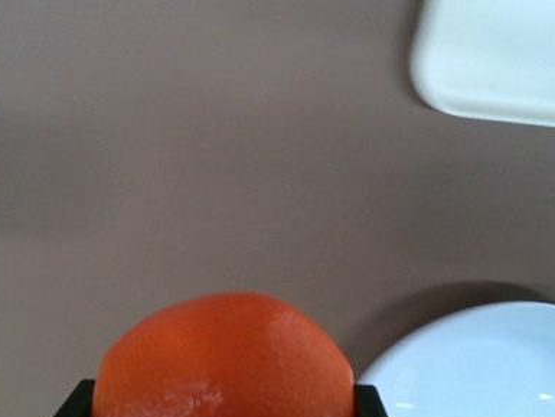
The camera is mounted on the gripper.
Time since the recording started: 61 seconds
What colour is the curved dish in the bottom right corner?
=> The dish is white.
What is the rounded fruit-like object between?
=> It is between the two dark tips of the gripper.
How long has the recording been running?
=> 61 seconds
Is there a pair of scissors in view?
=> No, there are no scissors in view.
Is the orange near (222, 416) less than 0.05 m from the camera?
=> Nope
